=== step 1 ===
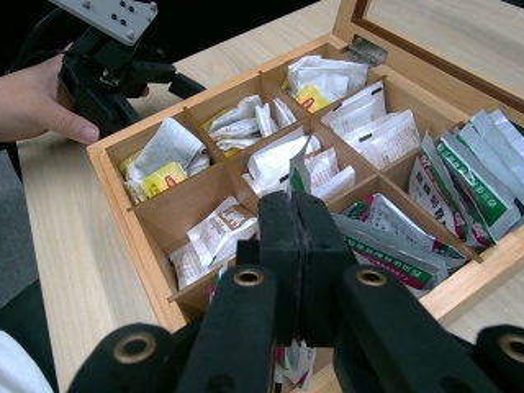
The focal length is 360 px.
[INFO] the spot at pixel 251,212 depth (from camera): 0.237 m
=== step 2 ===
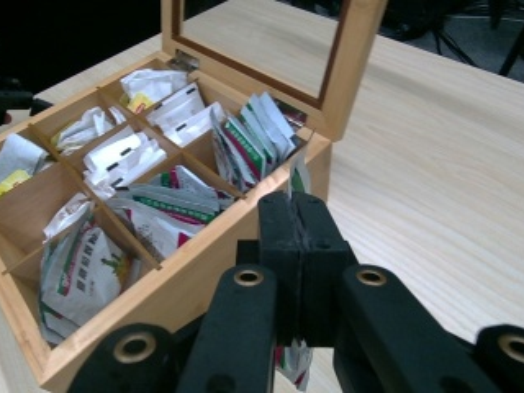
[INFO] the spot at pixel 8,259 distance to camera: 0.238 m
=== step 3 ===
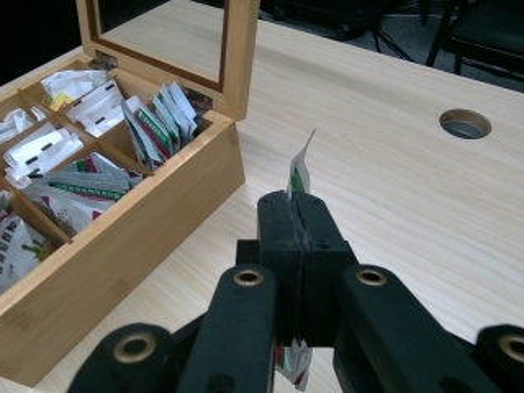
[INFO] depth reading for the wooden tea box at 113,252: 0.245 m
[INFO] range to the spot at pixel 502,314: 0.247 m
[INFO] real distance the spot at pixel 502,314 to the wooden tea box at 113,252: 0.272 m
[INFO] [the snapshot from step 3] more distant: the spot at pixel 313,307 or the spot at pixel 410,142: the spot at pixel 410,142
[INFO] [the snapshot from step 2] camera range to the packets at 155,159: 0.271 m
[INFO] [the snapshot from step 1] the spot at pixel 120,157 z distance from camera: 0.275 m
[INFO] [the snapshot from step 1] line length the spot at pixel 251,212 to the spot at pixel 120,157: 0.117 m
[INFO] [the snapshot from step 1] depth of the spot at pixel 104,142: 0.267 m
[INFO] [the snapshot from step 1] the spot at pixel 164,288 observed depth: 0.188 m
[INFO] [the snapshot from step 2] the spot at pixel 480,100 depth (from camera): 0.393 m
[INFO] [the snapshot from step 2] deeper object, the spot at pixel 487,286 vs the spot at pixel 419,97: the spot at pixel 419,97
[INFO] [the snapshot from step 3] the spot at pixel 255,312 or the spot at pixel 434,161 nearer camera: the spot at pixel 255,312
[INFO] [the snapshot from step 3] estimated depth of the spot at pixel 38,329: 0.221 m
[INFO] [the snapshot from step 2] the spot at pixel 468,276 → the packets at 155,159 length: 0.251 m
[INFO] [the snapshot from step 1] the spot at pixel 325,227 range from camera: 0.089 m
